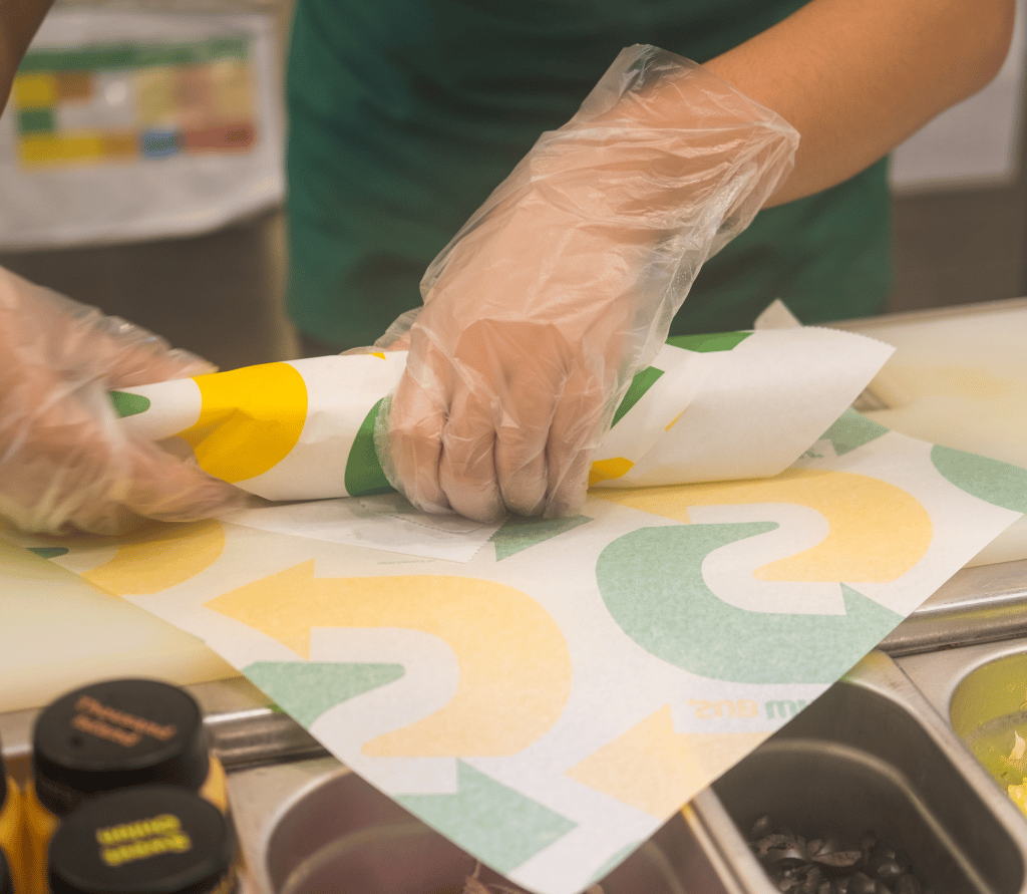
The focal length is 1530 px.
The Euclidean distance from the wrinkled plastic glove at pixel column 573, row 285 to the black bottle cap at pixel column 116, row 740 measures 304mm.
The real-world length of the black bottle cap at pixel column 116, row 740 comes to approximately 55mm.
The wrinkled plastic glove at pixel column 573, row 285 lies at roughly 687mm from the camera.
